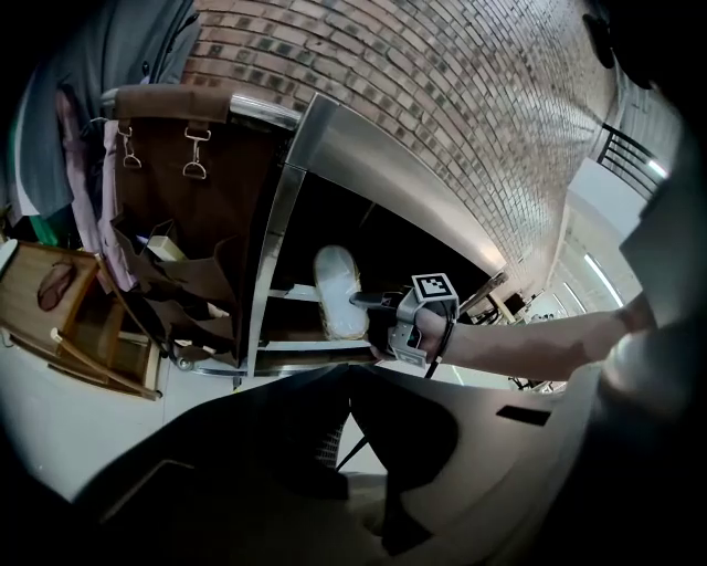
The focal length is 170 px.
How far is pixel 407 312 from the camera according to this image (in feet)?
0.831

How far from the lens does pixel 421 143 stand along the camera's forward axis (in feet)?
1.859

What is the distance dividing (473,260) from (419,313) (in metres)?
0.272

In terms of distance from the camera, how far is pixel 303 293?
0.341m

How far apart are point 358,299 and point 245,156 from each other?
286 mm

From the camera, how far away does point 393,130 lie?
0.514 metres

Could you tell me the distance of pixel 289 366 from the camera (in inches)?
28.49

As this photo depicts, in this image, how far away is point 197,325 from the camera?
0.335 m

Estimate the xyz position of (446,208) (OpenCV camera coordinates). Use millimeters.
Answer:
(159, -116, 240)

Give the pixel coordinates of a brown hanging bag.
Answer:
(176, 188)

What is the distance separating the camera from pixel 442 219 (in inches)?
10.05

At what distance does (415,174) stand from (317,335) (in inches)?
22.44

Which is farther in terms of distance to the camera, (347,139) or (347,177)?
(347,177)

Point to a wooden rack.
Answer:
(66, 314)

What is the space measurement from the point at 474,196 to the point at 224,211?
1.229 meters

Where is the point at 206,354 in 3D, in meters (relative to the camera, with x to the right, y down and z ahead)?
(-0.575, 0.303, 0.512)

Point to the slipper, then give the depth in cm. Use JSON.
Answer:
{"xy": [337, 291], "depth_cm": 34.9}

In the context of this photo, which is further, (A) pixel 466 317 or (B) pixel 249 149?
(A) pixel 466 317

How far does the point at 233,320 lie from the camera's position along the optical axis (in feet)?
1.081

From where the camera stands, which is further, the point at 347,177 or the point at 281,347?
the point at 281,347
